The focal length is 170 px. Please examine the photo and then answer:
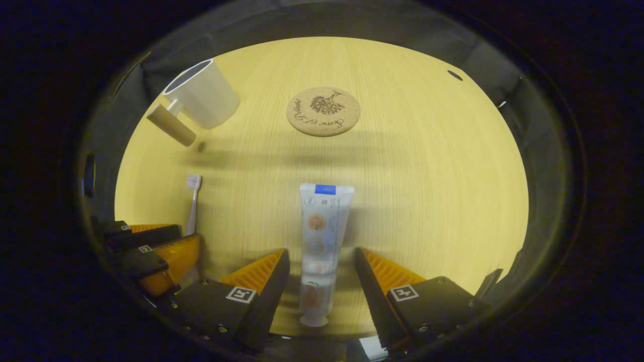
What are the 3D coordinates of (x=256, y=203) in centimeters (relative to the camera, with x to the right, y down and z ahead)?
(-6.6, 2.0, 15.0)

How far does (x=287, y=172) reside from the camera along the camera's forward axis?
0.157 metres

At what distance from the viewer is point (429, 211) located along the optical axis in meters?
0.146

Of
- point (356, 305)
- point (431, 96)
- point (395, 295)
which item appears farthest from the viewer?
point (431, 96)

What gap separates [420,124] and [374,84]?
0.100 metres

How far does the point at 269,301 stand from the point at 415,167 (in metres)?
0.194

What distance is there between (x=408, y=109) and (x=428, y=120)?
0.113ft

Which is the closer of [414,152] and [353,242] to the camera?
[353,242]

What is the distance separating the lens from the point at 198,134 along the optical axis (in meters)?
0.172

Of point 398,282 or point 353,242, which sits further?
point 353,242

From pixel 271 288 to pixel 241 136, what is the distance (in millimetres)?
181

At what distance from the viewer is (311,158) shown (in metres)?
0.161

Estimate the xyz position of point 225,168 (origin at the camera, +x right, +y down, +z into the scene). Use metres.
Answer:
(-0.111, -0.022, 0.159)

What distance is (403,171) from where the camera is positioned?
6.17 inches

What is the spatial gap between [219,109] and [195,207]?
14.1cm

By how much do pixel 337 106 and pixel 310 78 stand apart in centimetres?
8.8

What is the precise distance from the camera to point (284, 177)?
0.156 m

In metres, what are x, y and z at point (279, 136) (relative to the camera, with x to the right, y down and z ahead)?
(-0.048, -0.063, 0.168)

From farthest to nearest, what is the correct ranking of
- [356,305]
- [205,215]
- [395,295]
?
[205,215]
[356,305]
[395,295]

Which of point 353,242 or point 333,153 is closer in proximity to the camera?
point 353,242

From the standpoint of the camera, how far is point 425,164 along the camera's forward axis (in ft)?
0.520

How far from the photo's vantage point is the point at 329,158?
16.1 cm

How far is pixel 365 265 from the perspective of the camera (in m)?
0.112
